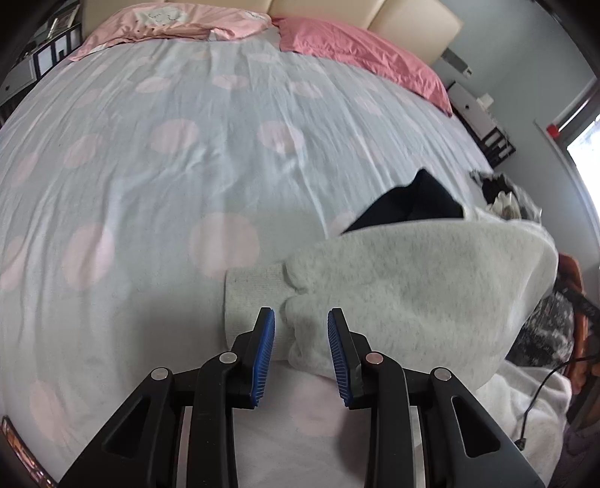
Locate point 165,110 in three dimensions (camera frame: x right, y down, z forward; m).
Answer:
(-0.200, -0.211, 0.249)

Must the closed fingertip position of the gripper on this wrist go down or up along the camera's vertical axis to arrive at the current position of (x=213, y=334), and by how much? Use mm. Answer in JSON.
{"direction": "down", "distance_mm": 31}

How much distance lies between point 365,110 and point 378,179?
21.9cm

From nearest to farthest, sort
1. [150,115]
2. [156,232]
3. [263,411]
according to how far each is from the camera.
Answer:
[263,411] → [156,232] → [150,115]

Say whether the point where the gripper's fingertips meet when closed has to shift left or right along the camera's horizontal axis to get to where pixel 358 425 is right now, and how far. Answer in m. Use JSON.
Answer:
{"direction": "right", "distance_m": 0.056}

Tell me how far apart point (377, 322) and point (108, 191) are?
0.951 ft

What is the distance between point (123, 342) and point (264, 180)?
21.7 centimetres

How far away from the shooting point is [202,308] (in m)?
0.175

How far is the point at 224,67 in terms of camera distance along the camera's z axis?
1.112 feet

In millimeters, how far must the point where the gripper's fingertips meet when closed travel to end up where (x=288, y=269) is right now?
73

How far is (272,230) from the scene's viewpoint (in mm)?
225

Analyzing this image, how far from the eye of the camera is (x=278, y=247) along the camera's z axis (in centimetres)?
22.0

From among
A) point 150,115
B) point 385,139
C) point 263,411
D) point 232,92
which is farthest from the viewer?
point 385,139

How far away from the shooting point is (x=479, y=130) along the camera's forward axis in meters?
0.900

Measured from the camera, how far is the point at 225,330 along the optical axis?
174mm

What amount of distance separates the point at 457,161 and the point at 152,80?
74.0cm

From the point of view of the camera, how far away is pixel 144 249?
0.574ft

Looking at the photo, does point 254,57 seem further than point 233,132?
Yes

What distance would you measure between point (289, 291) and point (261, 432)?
0.127 metres

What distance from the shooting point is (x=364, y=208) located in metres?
0.277

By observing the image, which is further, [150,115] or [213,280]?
[150,115]

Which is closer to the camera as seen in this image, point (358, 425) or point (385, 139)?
point (358, 425)

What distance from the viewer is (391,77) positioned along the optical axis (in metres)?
0.602

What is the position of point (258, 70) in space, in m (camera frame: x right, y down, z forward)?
(-0.087, -0.380, 0.364)

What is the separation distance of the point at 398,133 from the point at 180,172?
16.83 inches

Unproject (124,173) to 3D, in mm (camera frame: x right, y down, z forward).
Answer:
(-199, -89, 193)

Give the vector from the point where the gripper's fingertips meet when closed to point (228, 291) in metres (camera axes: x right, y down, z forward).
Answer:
(-0.060, -0.002, 0.055)
